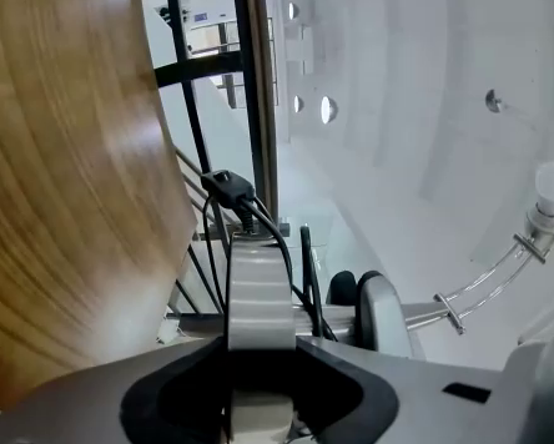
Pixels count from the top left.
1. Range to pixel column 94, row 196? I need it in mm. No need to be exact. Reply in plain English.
The depth is 202 millimeters.
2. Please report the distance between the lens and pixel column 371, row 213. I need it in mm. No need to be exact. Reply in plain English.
The depth is 2736 millimeters.
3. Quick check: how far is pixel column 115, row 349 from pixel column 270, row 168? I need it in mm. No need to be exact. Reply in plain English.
Approximately 620 millimeters.
